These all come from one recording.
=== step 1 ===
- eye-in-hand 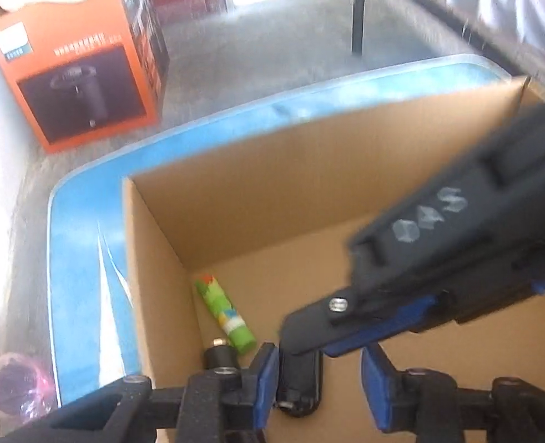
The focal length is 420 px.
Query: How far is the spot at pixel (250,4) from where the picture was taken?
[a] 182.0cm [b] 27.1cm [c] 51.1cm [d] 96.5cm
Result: [a] 182.0cm
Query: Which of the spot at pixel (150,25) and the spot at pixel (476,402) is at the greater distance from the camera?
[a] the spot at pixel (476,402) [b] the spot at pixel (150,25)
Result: [b] the spot at pixel (150,25)
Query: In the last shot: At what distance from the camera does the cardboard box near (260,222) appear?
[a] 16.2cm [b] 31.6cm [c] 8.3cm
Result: [b] 31.6cm
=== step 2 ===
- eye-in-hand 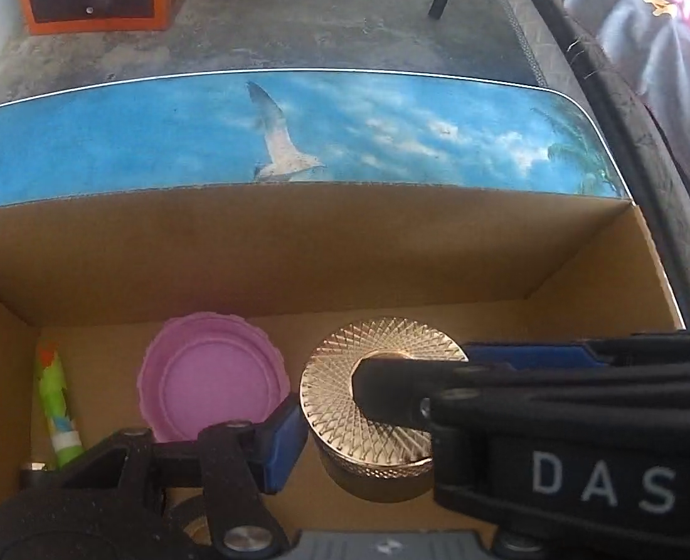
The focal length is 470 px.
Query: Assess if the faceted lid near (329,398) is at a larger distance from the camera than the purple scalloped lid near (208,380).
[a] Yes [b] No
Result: [b] No
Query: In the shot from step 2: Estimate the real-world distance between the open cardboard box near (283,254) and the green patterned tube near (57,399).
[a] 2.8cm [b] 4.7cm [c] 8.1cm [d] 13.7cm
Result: [d] 13.7cm
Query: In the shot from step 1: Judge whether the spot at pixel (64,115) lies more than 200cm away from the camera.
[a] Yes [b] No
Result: [b] No
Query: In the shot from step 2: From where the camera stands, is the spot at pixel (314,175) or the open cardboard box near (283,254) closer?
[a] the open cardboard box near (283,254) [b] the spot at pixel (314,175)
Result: [a] the open cardboard box near (283,254)
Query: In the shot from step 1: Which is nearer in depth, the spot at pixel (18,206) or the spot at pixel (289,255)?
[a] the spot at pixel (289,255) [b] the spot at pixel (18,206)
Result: [a] the spot at pixel (289,255)
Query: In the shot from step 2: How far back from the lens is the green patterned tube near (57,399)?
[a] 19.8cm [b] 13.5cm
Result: [a] 19.8cm
